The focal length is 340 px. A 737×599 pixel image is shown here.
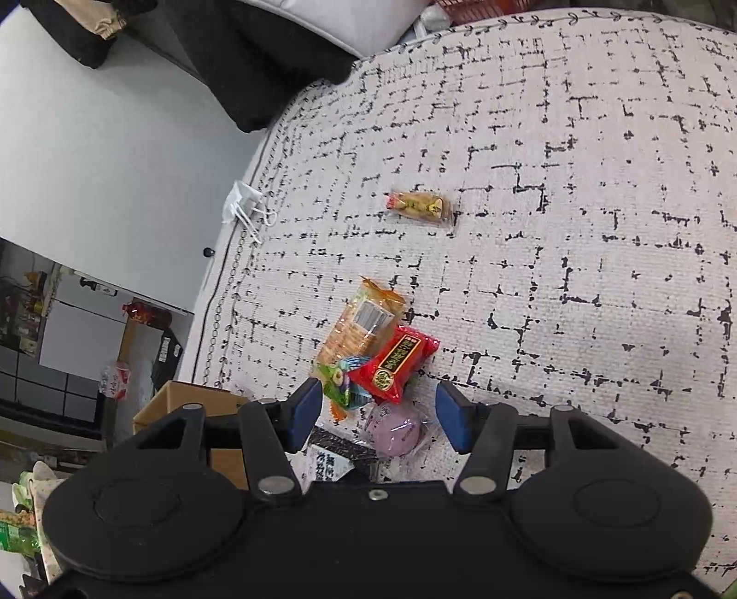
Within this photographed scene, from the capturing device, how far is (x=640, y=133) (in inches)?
6.53

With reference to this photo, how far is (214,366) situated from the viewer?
0.415 metres

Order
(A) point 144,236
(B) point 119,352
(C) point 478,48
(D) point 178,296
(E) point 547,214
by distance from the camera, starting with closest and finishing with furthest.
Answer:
(E) point 547,214
(C) point 478,48
(A) point 144,236
(D) point 178,296
(B) point 119,352

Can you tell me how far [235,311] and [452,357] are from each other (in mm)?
302

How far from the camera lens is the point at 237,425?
0.084 meters

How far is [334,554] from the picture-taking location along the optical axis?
4.1 centimetres

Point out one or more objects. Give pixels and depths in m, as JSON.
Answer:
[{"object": "purple bun", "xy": [399, 430], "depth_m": 0.203}, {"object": "red packet", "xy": [396, 363], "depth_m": 0.211}]

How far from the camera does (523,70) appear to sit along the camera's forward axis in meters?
0.242

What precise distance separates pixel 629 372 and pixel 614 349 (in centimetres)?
1.6

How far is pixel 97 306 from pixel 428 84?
2.637 meters

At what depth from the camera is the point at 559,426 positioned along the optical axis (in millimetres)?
75

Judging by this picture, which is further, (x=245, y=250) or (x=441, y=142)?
(x=245, y=250)

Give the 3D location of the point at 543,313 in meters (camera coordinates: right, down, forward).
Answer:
(0.100, 0.006, 0.189)

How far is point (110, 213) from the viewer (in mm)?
1002

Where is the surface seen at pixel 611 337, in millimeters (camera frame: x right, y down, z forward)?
(130, 19, 159)

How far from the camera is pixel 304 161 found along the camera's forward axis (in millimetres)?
398

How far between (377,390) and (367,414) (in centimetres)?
5.9

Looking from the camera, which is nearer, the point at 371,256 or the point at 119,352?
the point at 371,256
